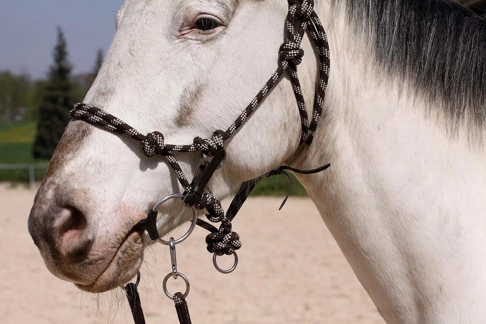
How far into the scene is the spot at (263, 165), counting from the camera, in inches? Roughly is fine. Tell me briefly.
40 inches from the camera.
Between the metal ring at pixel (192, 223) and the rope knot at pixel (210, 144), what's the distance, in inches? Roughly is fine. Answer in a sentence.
My estimate is 6 inches.
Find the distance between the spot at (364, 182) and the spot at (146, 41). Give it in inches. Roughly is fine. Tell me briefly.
Somewhere around 17 inches.
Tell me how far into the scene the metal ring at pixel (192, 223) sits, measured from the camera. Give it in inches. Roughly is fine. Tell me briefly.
41 inches, roughly.
